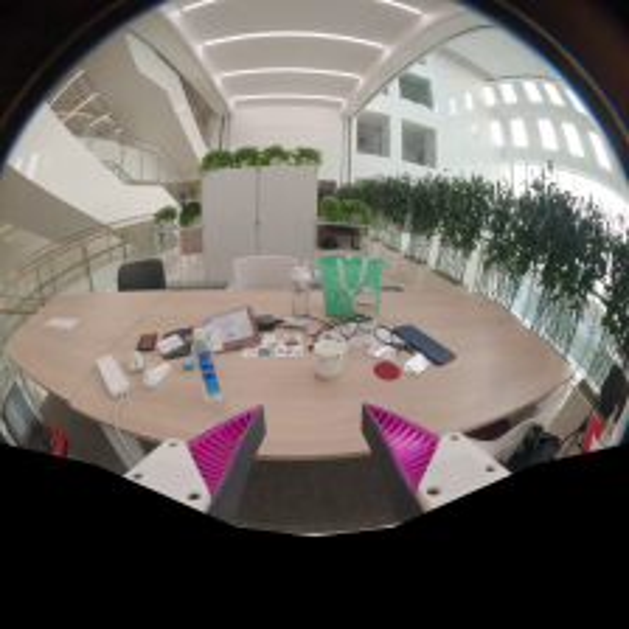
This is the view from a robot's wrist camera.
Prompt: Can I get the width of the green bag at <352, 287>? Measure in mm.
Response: 244

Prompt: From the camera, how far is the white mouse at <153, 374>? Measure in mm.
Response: 597

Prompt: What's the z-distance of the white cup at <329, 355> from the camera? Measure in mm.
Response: 674

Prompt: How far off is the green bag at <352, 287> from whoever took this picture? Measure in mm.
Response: 1048

